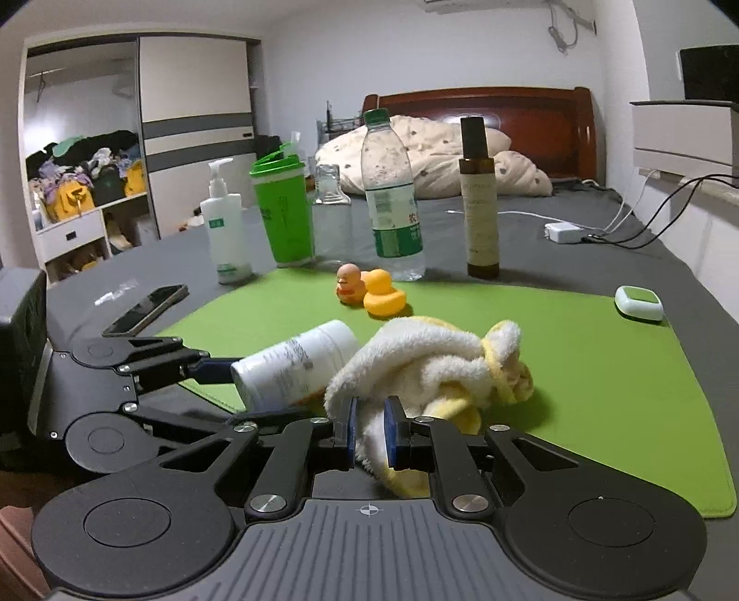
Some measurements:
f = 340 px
Prompt: Identify the one closer to the camera: the surface at (598,321) or the towel located at (439,364). Return JSON.
Response: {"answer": "towel located at (439,364)"}

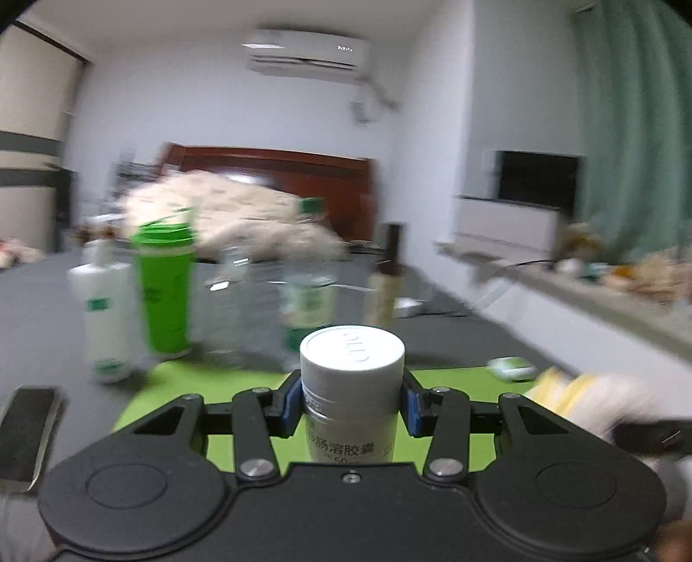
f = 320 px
Prompt: Identify the one closer to the camera: the white jar located at (351,389) or the surface at (441,328). Return JSON.
Response: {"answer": "white jar located at (351,389)"}

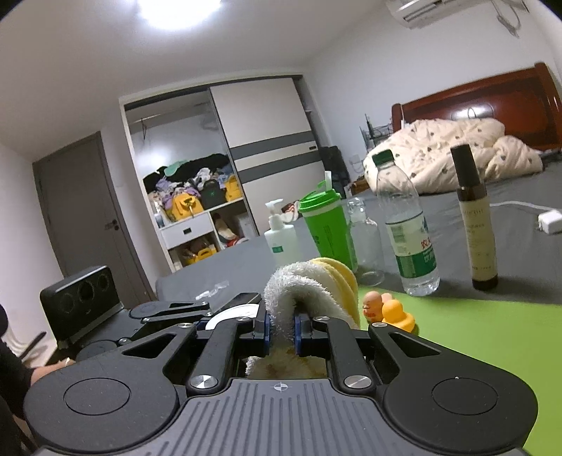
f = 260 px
Prompt: Identify the one closer to the camera: the surface at (90,165) or the white pump bottle located at (281,235). Return JSON.
Response: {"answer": "white pump bottle located at (281,235)"}

